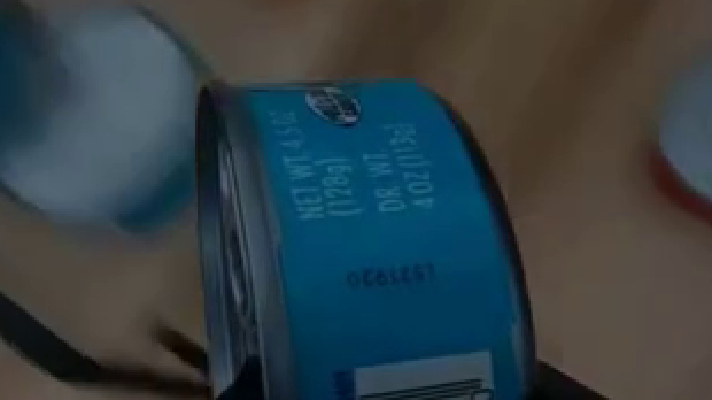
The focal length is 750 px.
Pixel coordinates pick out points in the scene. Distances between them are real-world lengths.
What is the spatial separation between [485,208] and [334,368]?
2.9cm

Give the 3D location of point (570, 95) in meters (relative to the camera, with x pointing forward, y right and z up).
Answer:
(0.406, 0.115, 0.055)

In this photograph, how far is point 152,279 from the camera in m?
0.27

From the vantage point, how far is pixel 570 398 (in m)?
0.09

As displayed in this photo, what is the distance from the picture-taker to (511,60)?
42.1 centimetres

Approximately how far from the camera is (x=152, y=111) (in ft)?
0.94

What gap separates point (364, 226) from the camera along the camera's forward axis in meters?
0.09

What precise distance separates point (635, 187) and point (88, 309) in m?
0.27

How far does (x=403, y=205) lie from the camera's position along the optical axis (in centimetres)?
9.3

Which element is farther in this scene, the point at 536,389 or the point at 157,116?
the point at 157,116

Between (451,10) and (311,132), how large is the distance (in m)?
0.36

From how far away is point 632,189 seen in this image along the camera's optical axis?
1.250 ft

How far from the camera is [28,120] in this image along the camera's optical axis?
0.968ft

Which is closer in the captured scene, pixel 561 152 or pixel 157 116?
pixel 157 116

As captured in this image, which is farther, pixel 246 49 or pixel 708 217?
pixel 708 217

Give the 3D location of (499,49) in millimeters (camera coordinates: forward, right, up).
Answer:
(425, 80, 83)
